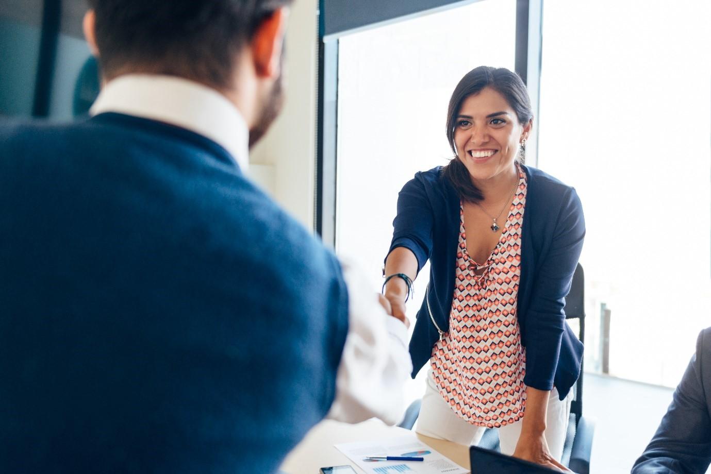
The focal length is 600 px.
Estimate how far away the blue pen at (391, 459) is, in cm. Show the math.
Edge pixels: (366, 458), (423, 459)
Actual span parallel to the image plane: about 13.1 cm
Span in pixels = sqrt((423 - 366)^2 + (459 - 458)^2) = 57 px
Distance from the camera = focal length * actual span / span in pixels = 600 * 13.1 / 57 = 137.9 cm
